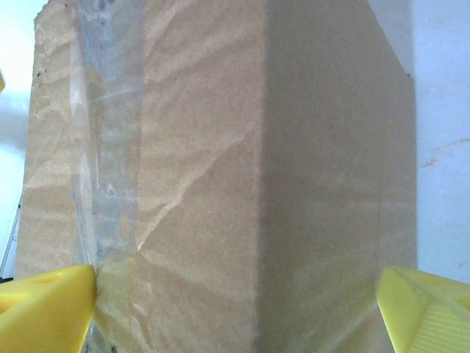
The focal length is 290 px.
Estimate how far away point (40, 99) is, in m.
0.122
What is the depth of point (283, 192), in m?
0.062
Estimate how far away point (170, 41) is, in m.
0.076
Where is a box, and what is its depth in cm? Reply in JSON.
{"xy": [221, 147], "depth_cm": 6.3}
